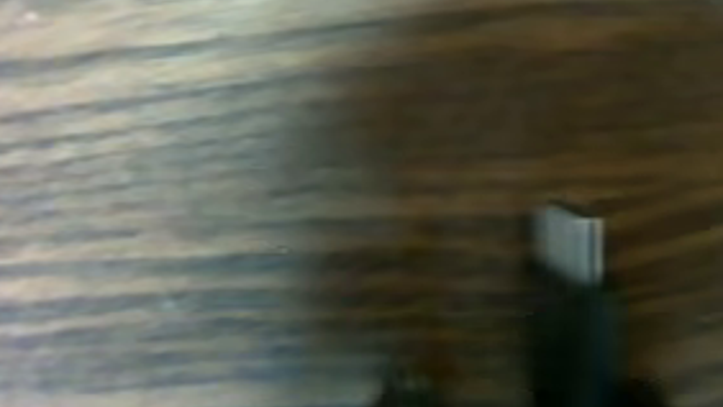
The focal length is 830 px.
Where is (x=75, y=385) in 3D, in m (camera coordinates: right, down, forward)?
(-0.034, 0.022, 0.114)

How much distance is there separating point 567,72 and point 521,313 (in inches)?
1.13

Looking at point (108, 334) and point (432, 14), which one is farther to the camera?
point (108, 334)

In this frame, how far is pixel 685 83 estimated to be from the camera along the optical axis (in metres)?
0.085

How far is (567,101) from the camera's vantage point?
0.089 m

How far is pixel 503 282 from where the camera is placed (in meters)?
0.097

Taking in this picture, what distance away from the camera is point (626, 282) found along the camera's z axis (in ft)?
0.304

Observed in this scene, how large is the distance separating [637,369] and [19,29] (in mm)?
81

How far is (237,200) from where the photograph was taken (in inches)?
4.02

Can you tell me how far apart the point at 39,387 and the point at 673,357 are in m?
0.078

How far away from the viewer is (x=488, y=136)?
0.303 feet

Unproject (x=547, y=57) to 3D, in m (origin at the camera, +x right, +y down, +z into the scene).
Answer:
(0.020, -0.016, 0.088)

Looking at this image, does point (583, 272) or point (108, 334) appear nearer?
point (583, 272)

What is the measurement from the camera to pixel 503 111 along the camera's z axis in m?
0.091

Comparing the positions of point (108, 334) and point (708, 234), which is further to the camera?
point (108, 334)

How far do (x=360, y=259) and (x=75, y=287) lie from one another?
0.035 meters

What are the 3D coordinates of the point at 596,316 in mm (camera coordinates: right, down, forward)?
(25, 12, 89)

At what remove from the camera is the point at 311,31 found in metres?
0.094

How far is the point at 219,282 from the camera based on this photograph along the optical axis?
10.6 cm

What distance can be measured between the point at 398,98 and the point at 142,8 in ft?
0.100
